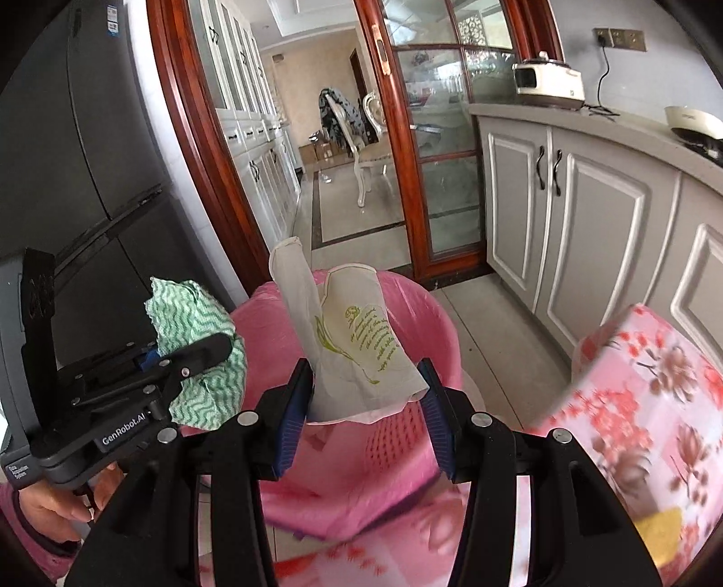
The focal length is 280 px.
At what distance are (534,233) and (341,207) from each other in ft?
6.517

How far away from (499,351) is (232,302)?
109.6cm

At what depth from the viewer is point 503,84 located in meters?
0.844

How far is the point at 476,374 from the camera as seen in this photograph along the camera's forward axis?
2.883 feet

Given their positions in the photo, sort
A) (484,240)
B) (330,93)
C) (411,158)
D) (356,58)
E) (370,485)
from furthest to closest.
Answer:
(356,58), (330,93), (484,240), (411,158), (370,485)

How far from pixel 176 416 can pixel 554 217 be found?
858mm

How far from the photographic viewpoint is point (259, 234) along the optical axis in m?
1.125

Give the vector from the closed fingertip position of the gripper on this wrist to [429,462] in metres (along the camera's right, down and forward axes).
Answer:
(0.036, 0.058, 0.009)

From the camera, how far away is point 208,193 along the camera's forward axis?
0.842 m

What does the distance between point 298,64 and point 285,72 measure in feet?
0.918

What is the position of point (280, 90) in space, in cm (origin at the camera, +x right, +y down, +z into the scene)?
(-153.0, -380.0, 390.0)

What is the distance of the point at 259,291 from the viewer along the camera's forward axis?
28.9cm

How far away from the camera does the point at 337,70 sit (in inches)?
153.61

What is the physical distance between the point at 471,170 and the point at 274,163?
160.8cm

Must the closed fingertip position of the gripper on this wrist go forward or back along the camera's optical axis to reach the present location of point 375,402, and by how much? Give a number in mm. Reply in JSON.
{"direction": "back", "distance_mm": 33}

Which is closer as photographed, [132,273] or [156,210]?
[132,273]

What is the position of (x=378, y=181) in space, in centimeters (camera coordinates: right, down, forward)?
(16.0, -128.7, 288.0)

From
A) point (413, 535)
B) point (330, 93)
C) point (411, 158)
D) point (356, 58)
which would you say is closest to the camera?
point (413, 535)

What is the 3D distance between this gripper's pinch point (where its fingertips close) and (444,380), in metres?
0.062

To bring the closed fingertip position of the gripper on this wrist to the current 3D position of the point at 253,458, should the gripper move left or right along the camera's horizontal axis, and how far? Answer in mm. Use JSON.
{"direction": "left", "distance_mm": 32}

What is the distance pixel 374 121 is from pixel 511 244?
8.471ft

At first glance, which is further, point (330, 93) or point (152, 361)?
point (330, 93)

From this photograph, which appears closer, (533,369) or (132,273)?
(132,273)

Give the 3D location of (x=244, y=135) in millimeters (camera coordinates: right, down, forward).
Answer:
(-689, -936, 1295)

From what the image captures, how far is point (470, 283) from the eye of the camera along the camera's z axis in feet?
4.082

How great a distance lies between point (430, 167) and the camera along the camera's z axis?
1.058m

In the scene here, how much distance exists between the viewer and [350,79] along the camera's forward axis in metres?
4.076
